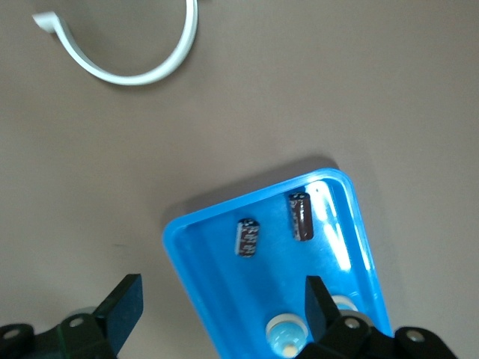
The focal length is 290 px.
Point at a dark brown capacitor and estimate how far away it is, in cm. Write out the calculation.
Pixel: (300, 200)
Endpoints: (298, 192), (305, 240)
Span in pixels = sqrt((305 - 298)^2 + (240 - 192)^2) = 49 px
True span ≈ 6.6 cm
Depth = focal length * true span / span in pixels = 290 * 6.6 / 49 = 39.1 cm
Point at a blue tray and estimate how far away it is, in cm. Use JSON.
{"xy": [236, 293], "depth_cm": 45.2}
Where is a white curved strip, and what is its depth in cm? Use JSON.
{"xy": [49, 22], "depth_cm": 32.1}
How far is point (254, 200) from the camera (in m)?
0.375
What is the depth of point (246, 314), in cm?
46.4
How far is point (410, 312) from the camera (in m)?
0.467
